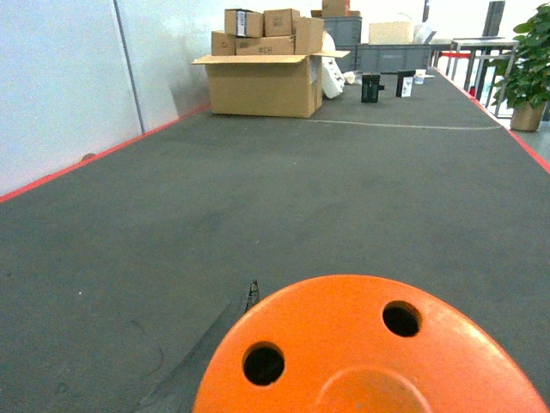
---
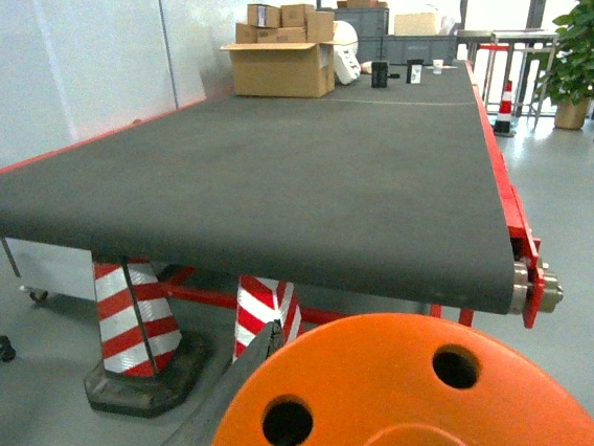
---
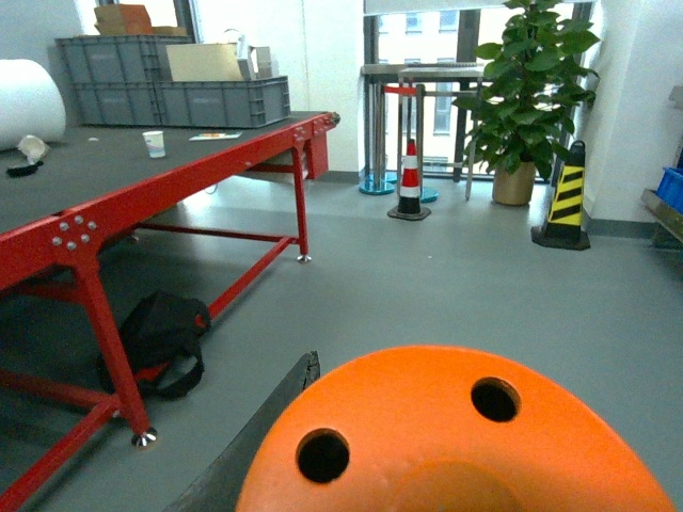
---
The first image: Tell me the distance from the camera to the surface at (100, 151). 115.6 centimeters.
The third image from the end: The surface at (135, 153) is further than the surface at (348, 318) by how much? 103.5 centimeters.
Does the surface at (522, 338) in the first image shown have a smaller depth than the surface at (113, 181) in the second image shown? Yep.
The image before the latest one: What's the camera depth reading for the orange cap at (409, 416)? 6.7 centimeters.
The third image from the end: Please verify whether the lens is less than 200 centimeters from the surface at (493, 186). Yep.
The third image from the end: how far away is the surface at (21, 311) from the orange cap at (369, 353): 56.7 centimeters.
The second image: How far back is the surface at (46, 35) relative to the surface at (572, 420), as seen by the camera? 122.9 centimeters.
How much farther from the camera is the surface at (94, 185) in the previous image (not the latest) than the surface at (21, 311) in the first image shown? 55.3 centimeters.
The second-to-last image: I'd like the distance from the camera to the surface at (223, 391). 9.0 centimeters.
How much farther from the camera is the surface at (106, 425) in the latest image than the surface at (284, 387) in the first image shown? 143.3 centimeters.
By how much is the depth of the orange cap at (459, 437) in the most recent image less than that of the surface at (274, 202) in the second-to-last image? 81.6 centimeters.
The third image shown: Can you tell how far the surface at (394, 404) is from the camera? 8.2 centimeters.
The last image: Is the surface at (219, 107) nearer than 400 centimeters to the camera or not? Yep.
